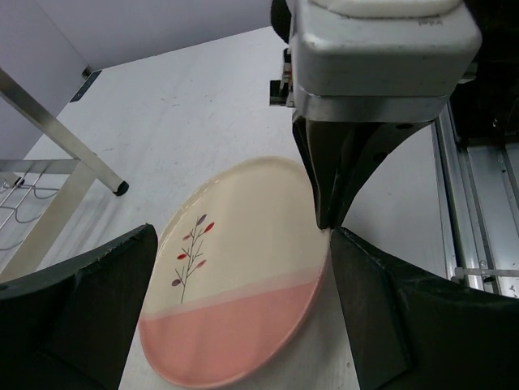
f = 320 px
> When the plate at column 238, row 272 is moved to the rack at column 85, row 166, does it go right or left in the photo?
left
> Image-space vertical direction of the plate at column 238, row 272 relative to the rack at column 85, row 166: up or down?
down
